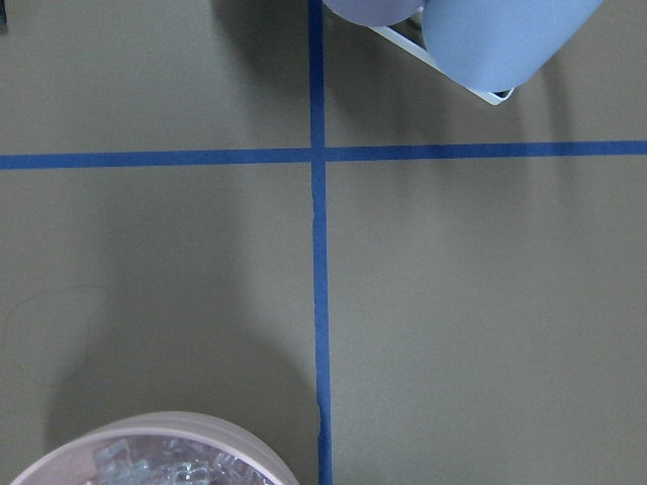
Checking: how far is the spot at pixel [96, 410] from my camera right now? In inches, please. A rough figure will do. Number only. 13
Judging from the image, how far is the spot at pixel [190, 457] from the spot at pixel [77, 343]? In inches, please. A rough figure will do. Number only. 5
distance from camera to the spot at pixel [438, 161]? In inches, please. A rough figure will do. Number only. 13
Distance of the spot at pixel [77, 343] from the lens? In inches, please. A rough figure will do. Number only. 13
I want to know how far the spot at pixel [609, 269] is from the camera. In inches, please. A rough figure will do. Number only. 13
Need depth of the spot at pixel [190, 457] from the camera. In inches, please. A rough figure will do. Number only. 12
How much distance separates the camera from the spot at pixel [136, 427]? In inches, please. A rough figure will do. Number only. 10
